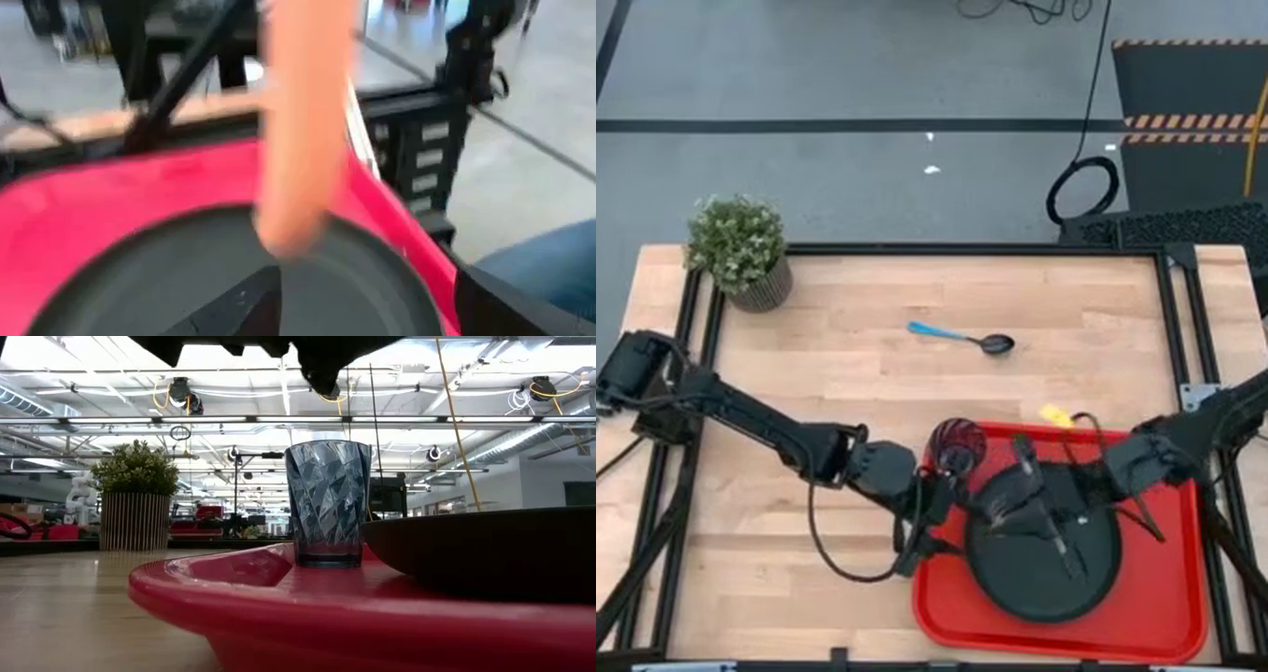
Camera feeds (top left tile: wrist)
jaw tips to the plate at [341, 303] forward along the gripper's axis (mm): 159
the plate at [341, 303] left/right from fingers (mm): 4 to the left
EE vertical move in image to aim at the plate at [341, 303]: down
